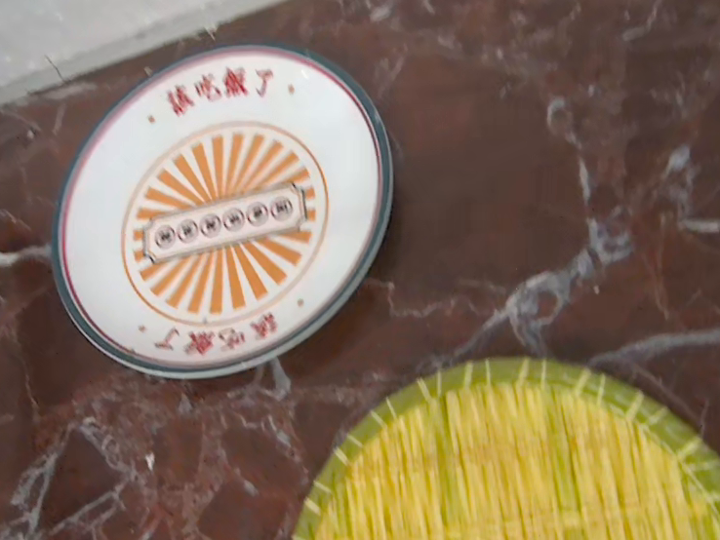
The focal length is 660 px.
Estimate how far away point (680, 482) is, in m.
0.251
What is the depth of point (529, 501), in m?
0.267
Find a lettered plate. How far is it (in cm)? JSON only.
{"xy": [225, 202], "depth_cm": 35.0}
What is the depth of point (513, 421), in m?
0.273
